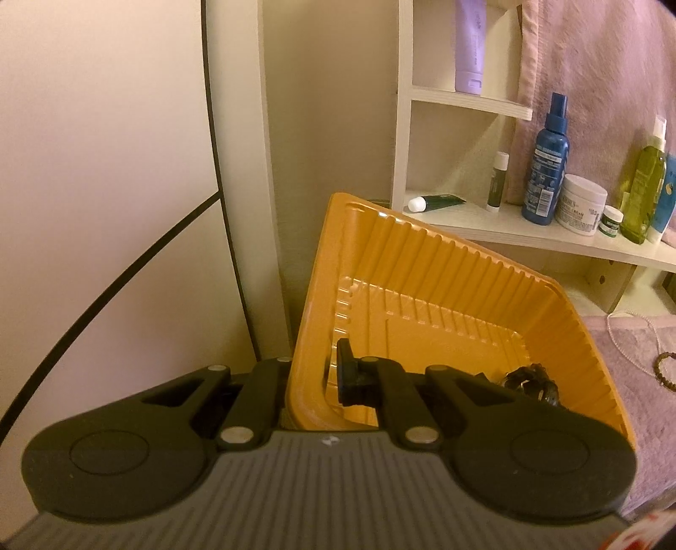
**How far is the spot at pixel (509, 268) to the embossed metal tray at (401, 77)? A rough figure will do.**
I can't see the embossed metal tray here.

